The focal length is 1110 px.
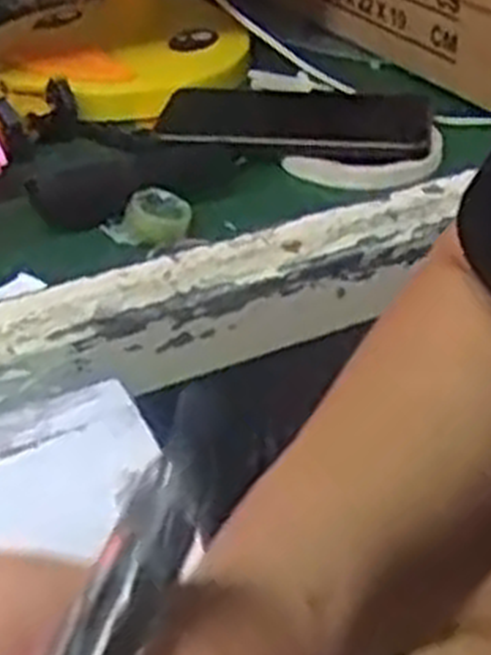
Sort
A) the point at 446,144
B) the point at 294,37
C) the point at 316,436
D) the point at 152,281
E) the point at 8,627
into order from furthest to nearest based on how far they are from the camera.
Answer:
the point at 294,37 > the point at 446,144 > the point at 152,281 > the point at 316,436 > the point at 8,627

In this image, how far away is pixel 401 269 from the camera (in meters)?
0.575

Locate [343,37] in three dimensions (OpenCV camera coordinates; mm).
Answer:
(73, -215, 807)

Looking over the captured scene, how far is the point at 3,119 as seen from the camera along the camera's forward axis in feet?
2.193

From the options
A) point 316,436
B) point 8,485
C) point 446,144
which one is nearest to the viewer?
point 316,436

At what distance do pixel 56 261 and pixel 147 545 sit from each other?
14.92 inches

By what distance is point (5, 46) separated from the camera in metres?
0.775

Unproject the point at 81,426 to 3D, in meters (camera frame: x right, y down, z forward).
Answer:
(-0.069, 0.042, 0.480)

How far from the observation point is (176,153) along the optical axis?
63.1cm

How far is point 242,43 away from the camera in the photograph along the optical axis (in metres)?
0.770

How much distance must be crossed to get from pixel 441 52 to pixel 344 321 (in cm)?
24.0

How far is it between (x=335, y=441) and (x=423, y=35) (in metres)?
0.461

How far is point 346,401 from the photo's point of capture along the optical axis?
0.374 meters

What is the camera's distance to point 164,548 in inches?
8.46

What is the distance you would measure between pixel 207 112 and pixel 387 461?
0.436 meters

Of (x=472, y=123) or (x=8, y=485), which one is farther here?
(x=472, y=123)

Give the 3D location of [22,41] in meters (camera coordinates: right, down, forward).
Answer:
(-0.161, -0.206, 0.788)

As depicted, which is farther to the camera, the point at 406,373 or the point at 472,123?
the point at 472,123

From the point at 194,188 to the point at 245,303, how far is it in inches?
4.08

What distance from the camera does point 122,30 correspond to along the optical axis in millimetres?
775

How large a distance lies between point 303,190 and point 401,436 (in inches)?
11.88

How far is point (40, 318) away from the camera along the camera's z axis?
521 millimetres

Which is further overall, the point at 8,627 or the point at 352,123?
the point at 352,123
